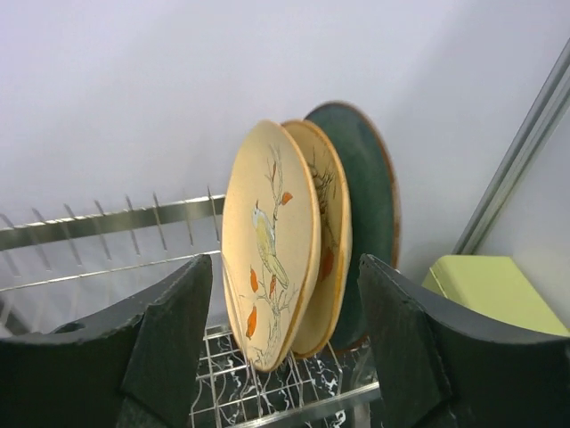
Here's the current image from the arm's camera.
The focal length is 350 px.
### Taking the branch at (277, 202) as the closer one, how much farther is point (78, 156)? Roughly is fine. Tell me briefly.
74 mm farther.

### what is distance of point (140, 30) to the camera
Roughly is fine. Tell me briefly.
About 310 mm from the camera.

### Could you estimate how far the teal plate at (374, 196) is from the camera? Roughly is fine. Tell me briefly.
229 mm from the camera.

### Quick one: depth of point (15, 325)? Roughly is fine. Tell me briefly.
I'd estimate 437 mm.

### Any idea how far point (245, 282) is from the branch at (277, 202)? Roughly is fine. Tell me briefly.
About 99 mm, straight-line.

